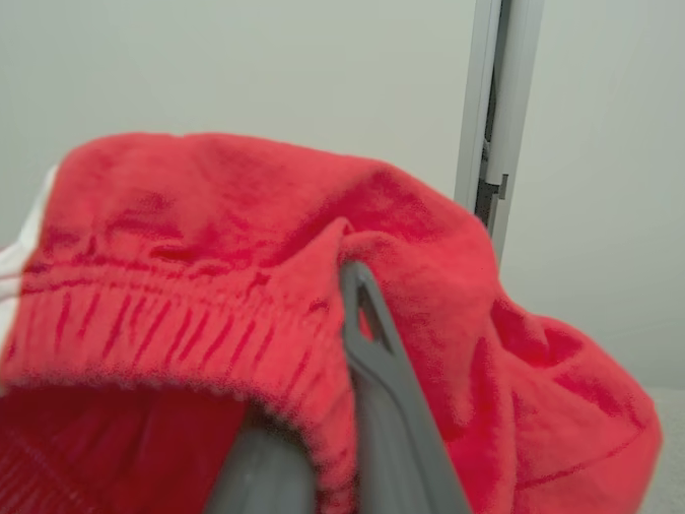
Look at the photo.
### How far off is the point at x=550, y=0 from whoever took this picture?
57 cm.

### what depth is the point at x=498, y=220 at
67 cm.

### which is nearer, the point at x=675, y=496 or the point at x=33, y=158
The point at x=675, y=496.

### what depth is the point at x=267, y=65 at
59 cm.

